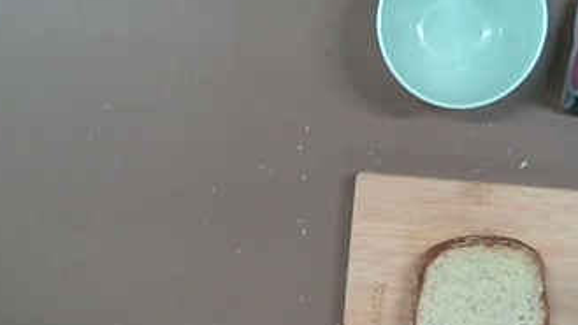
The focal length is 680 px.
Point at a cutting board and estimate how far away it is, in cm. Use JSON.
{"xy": [403, 215], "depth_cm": 54.2}
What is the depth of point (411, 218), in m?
0.542
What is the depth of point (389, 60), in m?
0.492
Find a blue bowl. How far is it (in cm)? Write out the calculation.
Pixel: (462, 4)
Opposite edges: (378, 20), (547, 20)
Apparent size = 547 - 378 = 169 px
Actual size ~ 11.9 cm
Distance = focal length * actual size / apparent size = 680 * 11.9 / 169 = 47.9 cm
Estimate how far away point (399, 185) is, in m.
0.541
